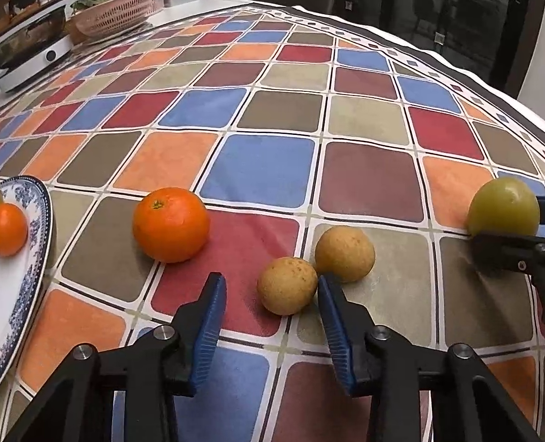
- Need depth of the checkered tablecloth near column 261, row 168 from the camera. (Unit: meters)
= 0.187
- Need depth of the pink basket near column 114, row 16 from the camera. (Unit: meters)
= 0.456
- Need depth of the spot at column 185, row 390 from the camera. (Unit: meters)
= 0.065
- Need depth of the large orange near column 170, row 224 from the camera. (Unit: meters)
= 0.127
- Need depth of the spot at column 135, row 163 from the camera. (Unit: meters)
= 0.200
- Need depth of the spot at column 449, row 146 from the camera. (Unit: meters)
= 0.197
